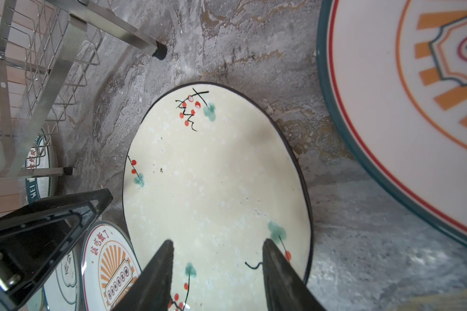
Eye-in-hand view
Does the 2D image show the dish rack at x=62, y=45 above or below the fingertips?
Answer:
above
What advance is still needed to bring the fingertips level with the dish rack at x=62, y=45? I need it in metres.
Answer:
0.109 m
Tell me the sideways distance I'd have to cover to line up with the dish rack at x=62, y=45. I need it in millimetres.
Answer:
135 mm left
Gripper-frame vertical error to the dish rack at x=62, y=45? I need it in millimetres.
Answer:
92 mm up
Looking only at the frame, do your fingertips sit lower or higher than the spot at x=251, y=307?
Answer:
higher
